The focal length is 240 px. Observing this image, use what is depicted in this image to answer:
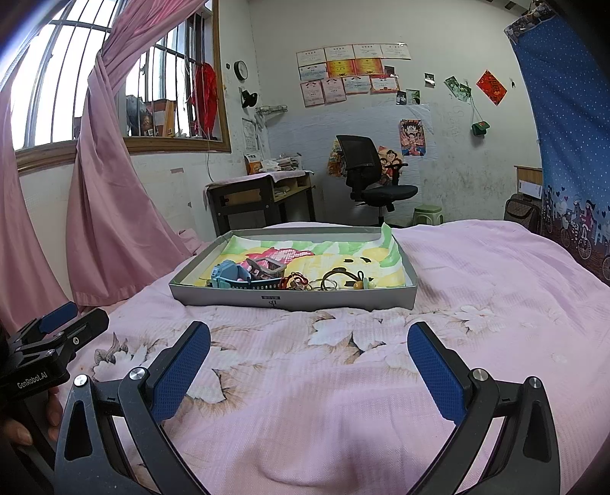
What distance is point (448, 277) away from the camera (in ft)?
1.03

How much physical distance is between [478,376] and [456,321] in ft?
0.63

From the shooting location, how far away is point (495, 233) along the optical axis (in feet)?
1.50

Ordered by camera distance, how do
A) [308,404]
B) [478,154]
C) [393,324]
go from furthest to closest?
[478,154]
[393,324]
[308,404]

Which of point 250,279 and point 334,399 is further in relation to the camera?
point 250,279

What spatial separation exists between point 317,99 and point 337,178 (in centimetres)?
82.7

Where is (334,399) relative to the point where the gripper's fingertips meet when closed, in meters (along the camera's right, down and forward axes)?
(0.019, 0.069, 0.020)

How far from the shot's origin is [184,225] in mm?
1011

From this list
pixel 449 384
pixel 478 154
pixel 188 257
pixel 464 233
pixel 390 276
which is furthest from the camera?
pixel 478 154

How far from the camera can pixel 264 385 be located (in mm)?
174

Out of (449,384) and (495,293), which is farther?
(495,293)

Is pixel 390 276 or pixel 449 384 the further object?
pixel 390 276

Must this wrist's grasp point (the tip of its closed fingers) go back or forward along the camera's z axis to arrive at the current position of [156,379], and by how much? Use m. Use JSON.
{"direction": "back", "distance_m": 0.069}

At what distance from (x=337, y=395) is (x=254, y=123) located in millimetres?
2171

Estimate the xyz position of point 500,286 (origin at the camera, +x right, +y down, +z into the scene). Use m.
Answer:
(0.289, 0.045, 0.261)

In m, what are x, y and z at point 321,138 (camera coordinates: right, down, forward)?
(0.137, -1.136, 2.040)

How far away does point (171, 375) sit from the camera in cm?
6.8

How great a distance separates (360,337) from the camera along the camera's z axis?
0.740 ft

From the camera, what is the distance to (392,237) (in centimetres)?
41.5

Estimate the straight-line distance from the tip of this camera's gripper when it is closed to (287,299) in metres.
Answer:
0.15

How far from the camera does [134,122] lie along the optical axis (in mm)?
690

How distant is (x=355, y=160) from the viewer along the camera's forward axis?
1.76 m

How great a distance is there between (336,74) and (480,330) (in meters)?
2.42

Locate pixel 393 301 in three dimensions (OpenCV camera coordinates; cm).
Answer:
(10.4, 5.5, 26.7)

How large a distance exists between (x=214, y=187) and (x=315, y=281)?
1.05 meters

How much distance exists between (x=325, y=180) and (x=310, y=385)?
2.19m

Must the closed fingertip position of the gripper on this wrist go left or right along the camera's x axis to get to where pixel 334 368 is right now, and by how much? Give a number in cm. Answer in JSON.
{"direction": "right", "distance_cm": 2.3}
